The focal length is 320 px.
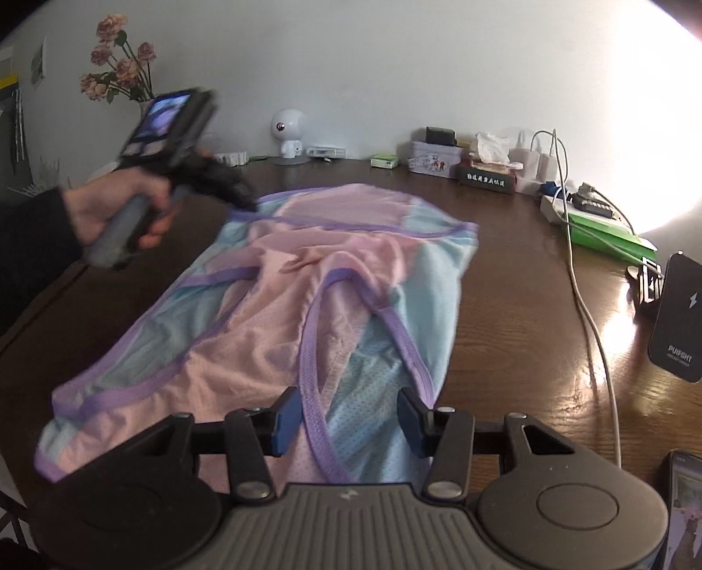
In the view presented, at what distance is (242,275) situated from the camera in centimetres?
26.3

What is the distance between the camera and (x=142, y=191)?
0.215 m

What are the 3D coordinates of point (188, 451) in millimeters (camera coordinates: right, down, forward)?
(-41, 33, 71)

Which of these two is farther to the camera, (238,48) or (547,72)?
(238,48)

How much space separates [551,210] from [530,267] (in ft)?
0.613

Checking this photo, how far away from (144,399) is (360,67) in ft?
2.449

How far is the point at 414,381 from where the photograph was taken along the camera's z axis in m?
0.183

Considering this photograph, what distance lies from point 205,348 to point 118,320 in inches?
5.33

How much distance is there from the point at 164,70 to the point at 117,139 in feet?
1.640

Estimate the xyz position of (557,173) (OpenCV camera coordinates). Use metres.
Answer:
(0.400, -0.283, 0.493)

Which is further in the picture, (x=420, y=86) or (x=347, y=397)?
(x=420, y=86)

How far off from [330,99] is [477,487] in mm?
794

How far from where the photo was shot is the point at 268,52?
0.607m

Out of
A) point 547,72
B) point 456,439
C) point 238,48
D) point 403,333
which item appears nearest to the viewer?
point 456,439

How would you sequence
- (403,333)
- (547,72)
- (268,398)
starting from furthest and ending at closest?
(547,72) → (403,333) → (268,398)

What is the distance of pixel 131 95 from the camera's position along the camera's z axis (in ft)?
2.228

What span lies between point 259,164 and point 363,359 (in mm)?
677

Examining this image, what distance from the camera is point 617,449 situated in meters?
0.141

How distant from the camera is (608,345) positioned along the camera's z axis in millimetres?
213

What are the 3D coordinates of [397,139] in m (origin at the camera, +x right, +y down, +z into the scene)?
(0.108, -0.405, 0.649)

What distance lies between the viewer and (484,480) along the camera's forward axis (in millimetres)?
138

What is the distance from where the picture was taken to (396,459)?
5.53 inches
